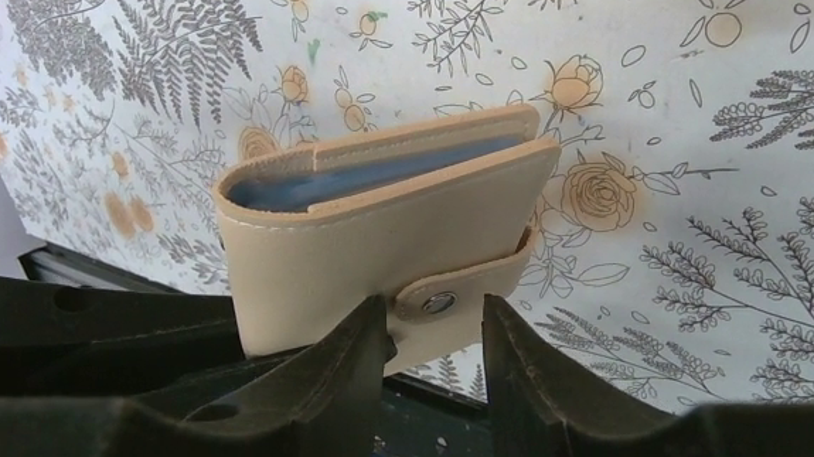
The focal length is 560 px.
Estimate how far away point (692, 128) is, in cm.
16.8
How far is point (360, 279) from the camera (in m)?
0.131
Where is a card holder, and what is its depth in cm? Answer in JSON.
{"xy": [411, 215], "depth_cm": 12.1}
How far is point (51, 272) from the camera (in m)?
0.624
